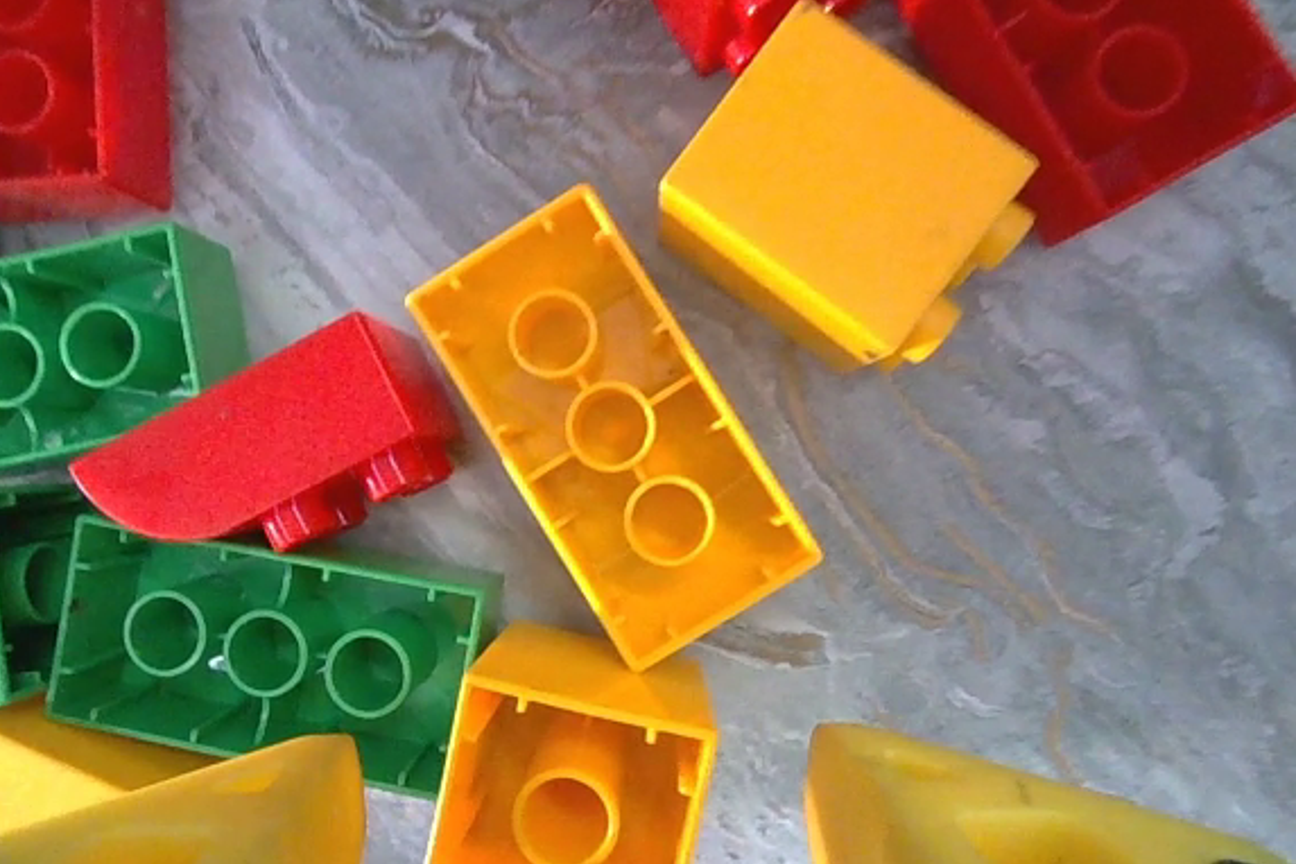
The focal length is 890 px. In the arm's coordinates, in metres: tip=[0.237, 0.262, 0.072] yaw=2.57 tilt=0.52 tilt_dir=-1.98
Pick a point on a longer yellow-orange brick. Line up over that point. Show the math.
Longer yellow-orange brick: pixel (616, 424)
Spot straight below the gripper: (597, 731)
Offset right in the image ≈ 0.002 m
Offset up in the image ≈ 0.041 m
Image right, in the arm's axes = (cos(yaw), sin(yaw)) = (cos(2.57), sin(2.57)) = (-0.841, 0.541)
Image up, in the arm's axes = (-sin(yaw), cos(yaw)) = (-0.541, -0.841)
Move = offset right × image right + offset up × image up = 0.002 × (-0.841, 0.541) + 0.041 × (-0.541, -0.841) = (-0.024, -0.033) m
New position = tip + move = (0.237, 0.262) + (-0.024, -0.033) = (0.213, 0.229) m
Length of the move = √((-0.024)² + (-0.033)²) = 0.041 m
Lined up before the move (within 0.02 m)? 0.041 ≥ 0.02, so no
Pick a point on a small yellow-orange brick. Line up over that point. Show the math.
Small yellow-orange brick: pixel (568, 824)
Spot straight below the gripper: (597, 731)
Offset right in the image ≈ -0.005 m
Offset up in the image ≈ -0.014 m
Image right, in the arm's axes = (cos(yaw), sin(yaw)) = (cos(2.57), sin(2.57)) = (-0.841, 0.541)
Image up, in the arm's axes = (-sin(yaw), cos(yaw)) = (-0.541, -0.841)
Move = offset right × image right + offset up × image up = -0.005 × (-0.841, 0.541) + (-0.014) × (-0.541, -0.841) = (0.012, 0.009) m
New position = tip + move = (0.237, 0.262) + (0.012, 0.009) = (0.249, 0.271) m
Length of the move = √(0.012² + 0.009²) = 0.015 m
Lined up before the move (within 0.02 m)? 0.015 < 0.02, so yes
